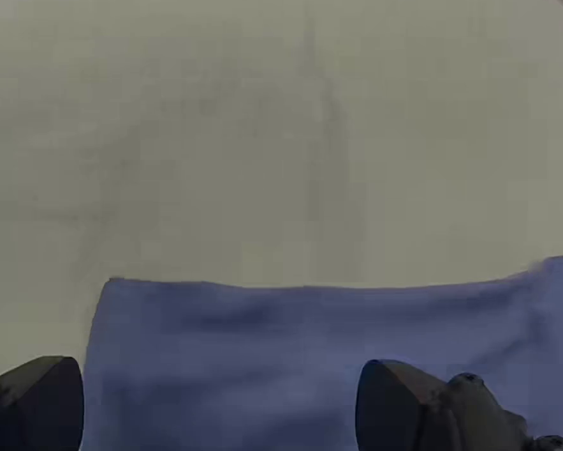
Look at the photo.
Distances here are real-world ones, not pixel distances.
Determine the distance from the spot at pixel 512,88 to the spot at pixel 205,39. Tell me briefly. Roughly 29.1 centimeters.
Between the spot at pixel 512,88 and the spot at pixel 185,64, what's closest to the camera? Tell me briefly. The spot at pixel 185,64 is the nearer one.
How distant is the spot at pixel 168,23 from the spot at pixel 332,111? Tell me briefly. Estimated: 12.8 centimeters.
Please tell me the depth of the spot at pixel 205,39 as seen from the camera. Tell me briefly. It's roughly 21.4 centimeters from the lens.
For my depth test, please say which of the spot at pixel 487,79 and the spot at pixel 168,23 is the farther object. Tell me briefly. The spot at pixel 487,79 sits farther back.
